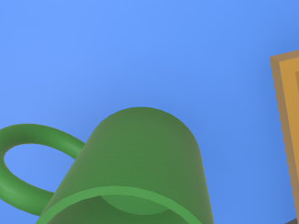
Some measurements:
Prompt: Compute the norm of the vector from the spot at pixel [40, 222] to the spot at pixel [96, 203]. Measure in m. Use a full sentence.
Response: In the real scene, the spot at pixel [40, 222] and the spot at pixel [96, 203] are separated by 0.092 m, point to point.

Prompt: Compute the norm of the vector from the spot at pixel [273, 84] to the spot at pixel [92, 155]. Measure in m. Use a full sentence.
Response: In the real scene, the spot at pixel [273, 84] and the spot at pixel [92, 155] are separated by 0.108 m, point to point.

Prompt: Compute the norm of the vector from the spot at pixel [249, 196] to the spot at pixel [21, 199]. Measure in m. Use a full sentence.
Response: In the real scene, the spot at pixel [249, 196] and the spot at pixel [21, 199] are separated by 0.137 m, point to point.

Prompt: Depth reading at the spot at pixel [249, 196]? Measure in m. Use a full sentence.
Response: Looking through the camera, the spot at pixel [249, 196] is about 0.223 m away.

